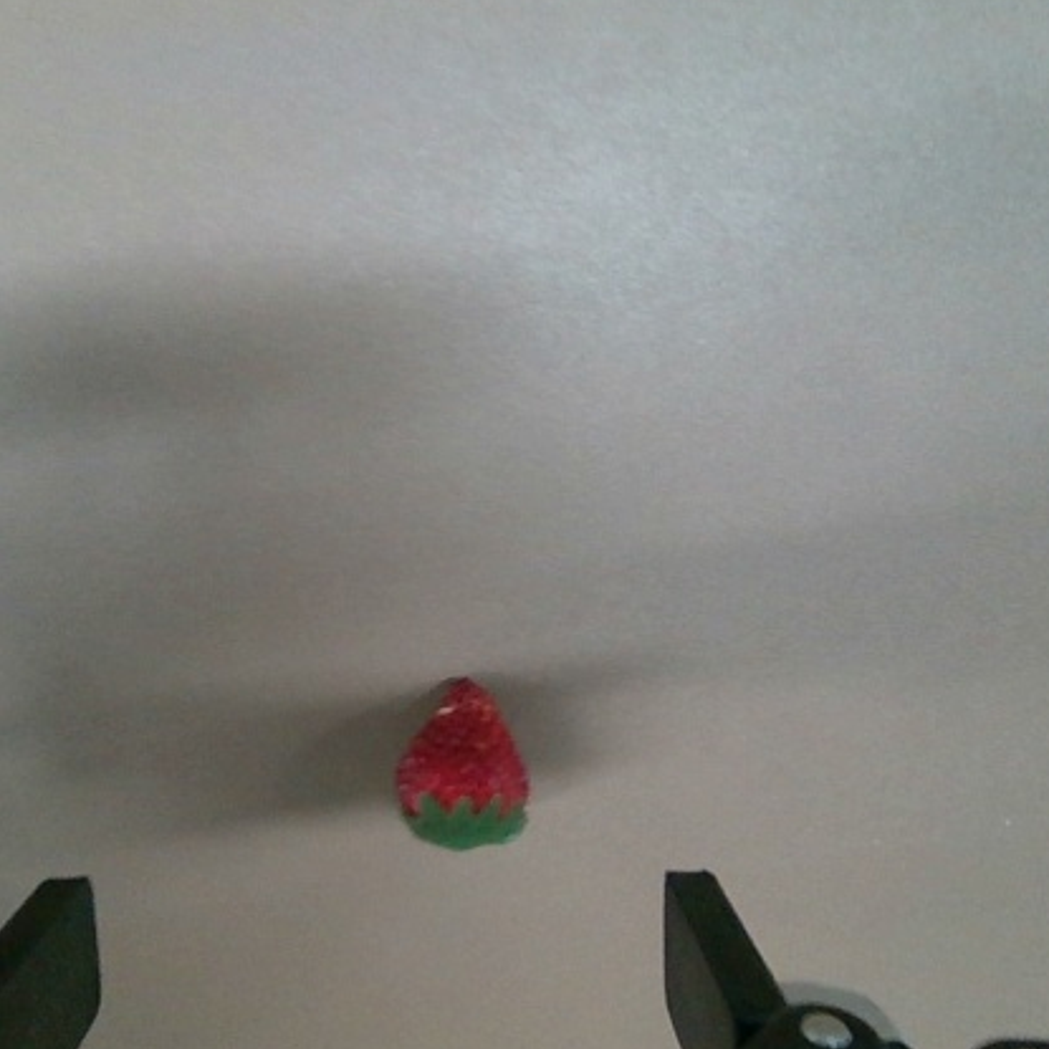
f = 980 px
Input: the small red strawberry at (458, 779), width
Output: 2.9 cm
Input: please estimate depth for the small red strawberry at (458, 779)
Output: 22.3 cm
